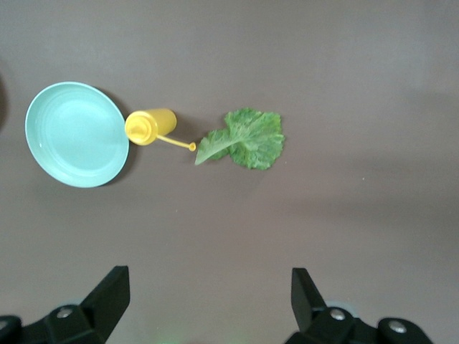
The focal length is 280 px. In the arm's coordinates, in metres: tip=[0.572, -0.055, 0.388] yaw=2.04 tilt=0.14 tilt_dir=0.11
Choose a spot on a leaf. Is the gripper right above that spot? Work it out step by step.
Leaf: at (252, 139)
Where the gripper would land: (233, 155)
Gap right in the image ≈ 0.036 m
Gap up in the image ≈ 0.034 m
Image right, in the arm's axes = (cos(yaw), sin(yaw)) = (cos(2.04), sin(2.04)) = (-0.452, 0.892)
Image up, in the arm's axes = (-sin(yaw), cos(yaw)) = (-0.892, -0.452)
Move = gap right × image right + gap up × image up = 0.036 × (-0.452, 0.892) + 0.034 × (-0.892, -0.452) = (-0.047, 0.017) m
Target = tip + move = (0.572, -0.055) + (-0.047, 0.017) = (0.525, -0.038) m
Length of the move = √((-0.047)² + 0.017²) = 0.050 m
Lined up (within 0.02 m)? 0.050 ≥ 0.02, so no
